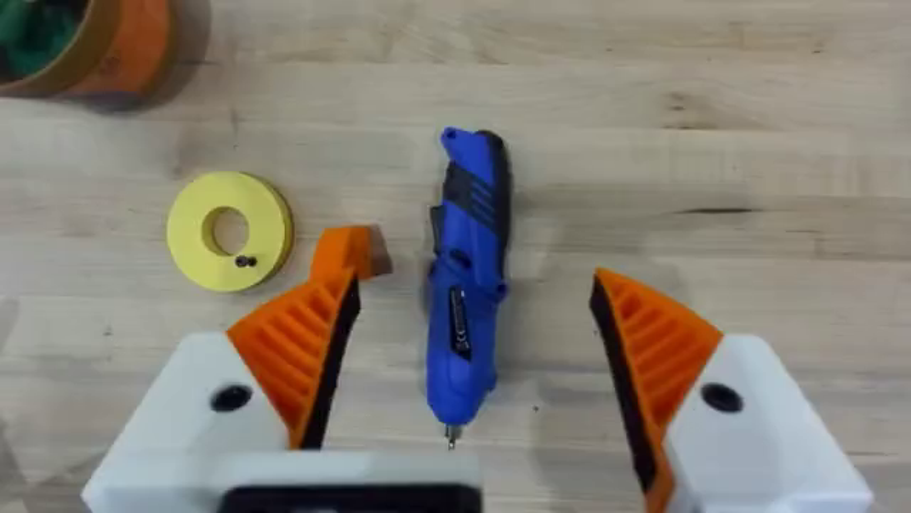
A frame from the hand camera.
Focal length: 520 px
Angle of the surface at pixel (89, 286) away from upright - 90 deg
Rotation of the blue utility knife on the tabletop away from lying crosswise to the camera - 88 deg
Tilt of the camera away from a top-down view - 5 deg
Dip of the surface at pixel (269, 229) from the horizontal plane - 1 deg
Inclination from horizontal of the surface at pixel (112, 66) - 86 deg
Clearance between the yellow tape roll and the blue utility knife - 4 inches
